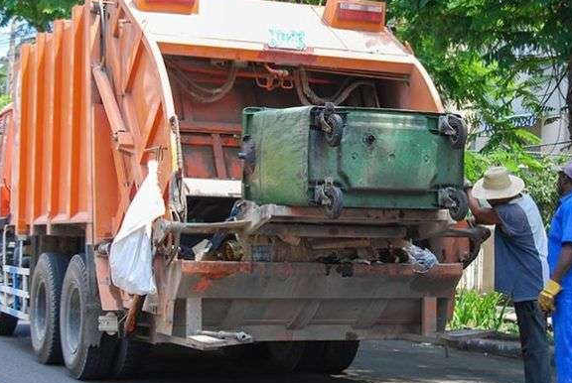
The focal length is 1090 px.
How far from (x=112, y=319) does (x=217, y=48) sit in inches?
84.9

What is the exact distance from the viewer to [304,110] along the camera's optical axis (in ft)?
22.0

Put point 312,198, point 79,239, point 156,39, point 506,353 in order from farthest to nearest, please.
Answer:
point 506,353, point 79,239, point 156,39, point 312,198

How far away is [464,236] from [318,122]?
1765mm

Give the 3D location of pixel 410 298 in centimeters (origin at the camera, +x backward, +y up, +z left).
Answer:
(-786, -77, -90)

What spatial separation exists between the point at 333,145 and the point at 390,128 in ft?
1.44

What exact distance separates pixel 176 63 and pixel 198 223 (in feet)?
5.97

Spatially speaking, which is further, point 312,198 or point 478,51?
point 478,51

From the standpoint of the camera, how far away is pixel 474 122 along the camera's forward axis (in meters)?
14.1

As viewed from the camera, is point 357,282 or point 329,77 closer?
point 357,282

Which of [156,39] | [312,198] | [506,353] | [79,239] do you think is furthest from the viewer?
[506,353]

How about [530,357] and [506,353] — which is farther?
[506,353]

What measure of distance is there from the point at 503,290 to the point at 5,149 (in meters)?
6.31

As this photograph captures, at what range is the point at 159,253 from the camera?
286 inches

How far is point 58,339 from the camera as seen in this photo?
961cm

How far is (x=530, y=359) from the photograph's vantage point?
7762mm

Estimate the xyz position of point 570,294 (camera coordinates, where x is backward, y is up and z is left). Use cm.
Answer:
(-663, -63, -174)

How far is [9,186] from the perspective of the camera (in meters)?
11.7

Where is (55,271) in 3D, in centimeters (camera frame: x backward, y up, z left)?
(-974, -71, 205)

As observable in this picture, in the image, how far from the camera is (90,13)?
8898mm

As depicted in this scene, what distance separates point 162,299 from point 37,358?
3281 millimetres

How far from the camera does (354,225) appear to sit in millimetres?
7183

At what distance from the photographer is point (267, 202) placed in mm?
6935
